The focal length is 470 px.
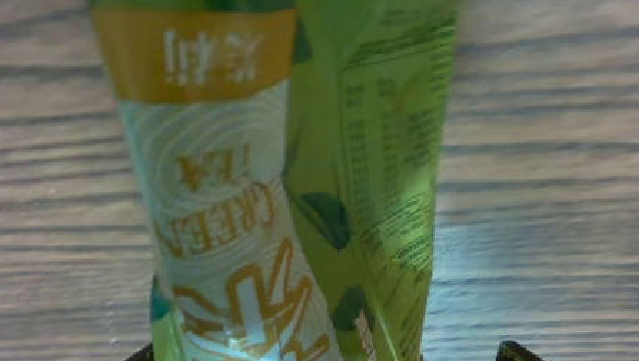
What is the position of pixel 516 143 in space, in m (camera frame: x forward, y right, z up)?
(0.106, 0.046, 0.008)

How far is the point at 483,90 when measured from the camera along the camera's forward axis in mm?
101

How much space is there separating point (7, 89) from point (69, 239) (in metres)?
0.041

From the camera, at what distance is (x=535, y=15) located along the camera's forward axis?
9.4cm

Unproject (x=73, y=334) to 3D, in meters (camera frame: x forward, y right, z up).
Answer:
(0.141, -0.075, -0.047)

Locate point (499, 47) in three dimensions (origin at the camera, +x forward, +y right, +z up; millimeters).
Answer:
(97, 38, 28)

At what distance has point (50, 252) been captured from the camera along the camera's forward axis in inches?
5.01

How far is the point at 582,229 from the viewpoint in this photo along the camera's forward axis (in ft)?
0.378

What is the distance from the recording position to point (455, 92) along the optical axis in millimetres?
102

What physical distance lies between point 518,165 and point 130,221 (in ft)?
0.322

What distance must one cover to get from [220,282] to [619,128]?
94 millimetres

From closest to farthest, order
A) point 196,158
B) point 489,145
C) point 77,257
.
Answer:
point 196,158 < point 489,145 < point 77,257

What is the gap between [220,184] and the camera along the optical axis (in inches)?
2.57

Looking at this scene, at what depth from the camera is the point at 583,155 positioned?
4.20 inches

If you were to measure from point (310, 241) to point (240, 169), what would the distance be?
0.061 ft

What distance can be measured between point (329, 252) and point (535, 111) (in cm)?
5.9

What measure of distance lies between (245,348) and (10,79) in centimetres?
8.3

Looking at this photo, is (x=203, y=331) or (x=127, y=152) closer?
(x=203, y=331)

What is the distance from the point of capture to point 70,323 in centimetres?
13.9

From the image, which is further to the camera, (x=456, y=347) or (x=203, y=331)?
(x=456, y=347)

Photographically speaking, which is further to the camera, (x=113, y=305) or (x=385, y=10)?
(x=113, y=305)

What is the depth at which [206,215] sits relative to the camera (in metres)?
0.066

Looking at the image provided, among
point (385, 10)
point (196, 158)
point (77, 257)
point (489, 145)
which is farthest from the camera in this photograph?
point (77, 257)
